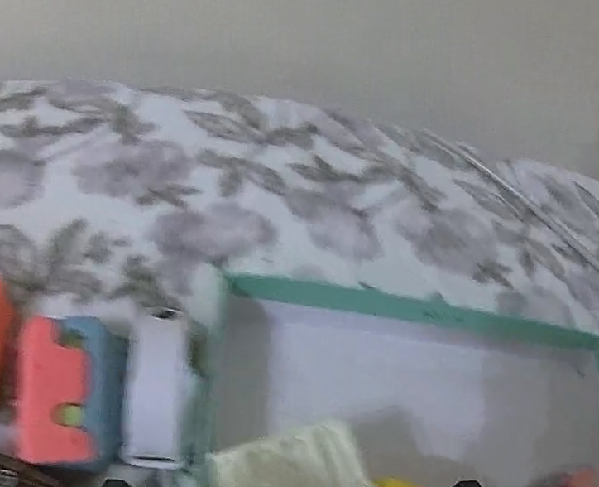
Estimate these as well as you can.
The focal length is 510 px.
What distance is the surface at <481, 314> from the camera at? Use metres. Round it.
It's 0.26 m away.
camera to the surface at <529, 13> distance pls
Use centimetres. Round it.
It's about 38 cm away.
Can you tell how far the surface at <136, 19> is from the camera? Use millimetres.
368 mm.
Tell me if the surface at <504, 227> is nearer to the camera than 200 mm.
No.
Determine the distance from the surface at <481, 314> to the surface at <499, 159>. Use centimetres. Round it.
23 cm or so.
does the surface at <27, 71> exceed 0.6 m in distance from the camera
No.
